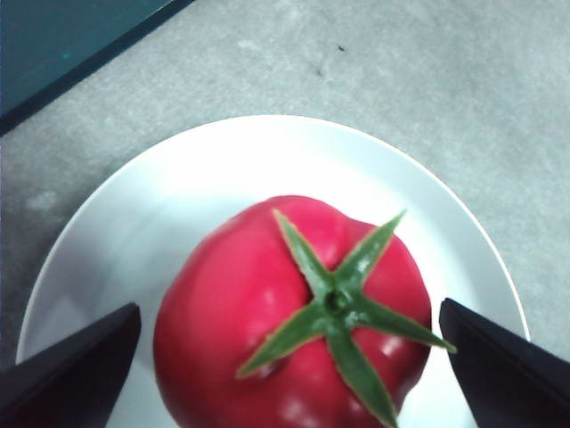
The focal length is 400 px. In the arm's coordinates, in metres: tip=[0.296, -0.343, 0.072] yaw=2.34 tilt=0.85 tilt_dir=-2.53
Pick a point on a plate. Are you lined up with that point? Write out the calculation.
Plate: pixel (177, 177)
Spot straight below the gripper: (295, 311)
Error right in the picture ≈ -0.045 m
Error up in the picture ≈ 0.062 m
Picture right, in the arm's axes = (cos(yaw), sin(yaw)) = (cos(2.34), sin(2.34)) = (-0.696, 0.718)
Picture up, in the arm's axes = (-sin(yaw), cos(yaw)) = (-0.718, -0.696)
Move = error right · picture right + error up · picture up = -0.045 · (-0.696, 0.718) + 0.062 · (-0.718, -0.696) = (-0.013, -0.075) m
Goal = tip + move = (0.296, -0.343) + (-0.013, -0.075) = (0.283, -0.418) m
Distance to move = √((-0.013)² + (-0.075)²) = 0.076 m
Lined up (within 0.02 m)? 0.076 ≥ 0.02, so no
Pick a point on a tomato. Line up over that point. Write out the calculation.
Tomato: pixel (282, 319)
Spot straight below the gripper: (295, 311)
Error right in the picture ≈ -0.008 m
Error up in the picture ≈ -0.009 m
Picture right, in the arm's axes = (cos(yaw), sin(yaw)) = (cos(2.34), sin(2.34)) = (-0.696, 0.718)
Picture up, in the arm's axes = (-sin(yaw), cos(yaw)) = (-0.718, -0.696)
Move = error right · picture right + error up · picture up = -0.008 · (-0.696, 0.718) + (-0.009) · (-0.718, -0.696) = (0.012, 0.001) m
Goal = tip + move = (0.296, -0.343) + (0.012, 0.001) = (0.308, -0.342) m
Distance to move = √(0.012² + 0.001²) = 0.012 m
Lined up before the move (within 0.02 m)? 0.012 < 0.02, so yes
